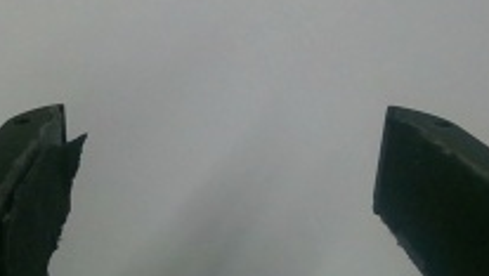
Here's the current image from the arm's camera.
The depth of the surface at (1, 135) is eighty-three millimetres.
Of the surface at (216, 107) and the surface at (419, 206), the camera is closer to the surface at (419, 206).
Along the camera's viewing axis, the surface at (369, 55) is two hundred thirty-five millimetres out.
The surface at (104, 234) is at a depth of one hundred seventy millimetres.
